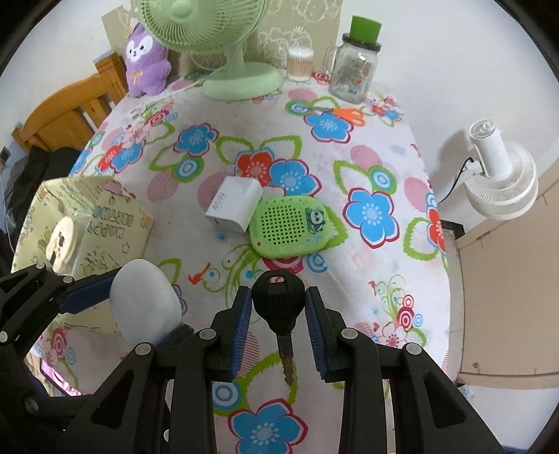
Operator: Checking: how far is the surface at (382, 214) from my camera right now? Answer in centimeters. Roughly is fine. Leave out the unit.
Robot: 26
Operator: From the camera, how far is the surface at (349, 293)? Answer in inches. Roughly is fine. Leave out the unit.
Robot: 9
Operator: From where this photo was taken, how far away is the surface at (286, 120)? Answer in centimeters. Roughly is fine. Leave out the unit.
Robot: 32
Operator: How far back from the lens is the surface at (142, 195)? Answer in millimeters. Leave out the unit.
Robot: 261
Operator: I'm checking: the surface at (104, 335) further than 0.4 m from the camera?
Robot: No
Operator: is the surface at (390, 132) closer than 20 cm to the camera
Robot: No
